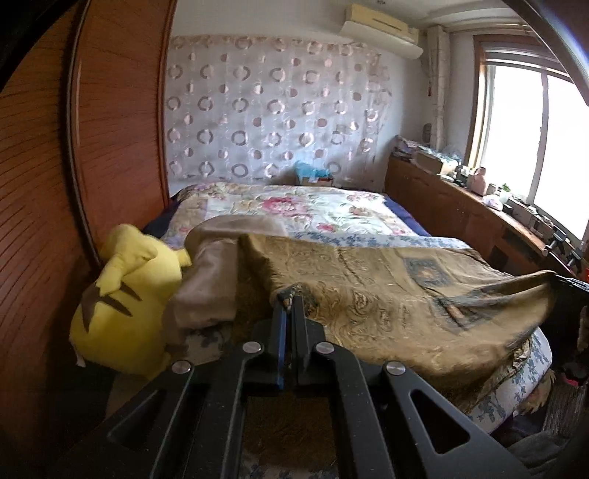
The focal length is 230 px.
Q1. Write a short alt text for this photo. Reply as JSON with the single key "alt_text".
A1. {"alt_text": "A bedroom with a brown cloth spread over the bed and a black gripper in the foreground"}

Q2. Which one is more distant from the lens: the floral bed located at (295, 206) or the point at (349, 181)?
A2. The point at (349, 181).

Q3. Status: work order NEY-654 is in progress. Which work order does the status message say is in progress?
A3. The work order in progress is NEY-654.

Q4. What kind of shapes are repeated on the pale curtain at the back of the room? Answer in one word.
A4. Circles

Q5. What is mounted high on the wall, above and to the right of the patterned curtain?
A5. An air conditioner is mounted high on the wall there.

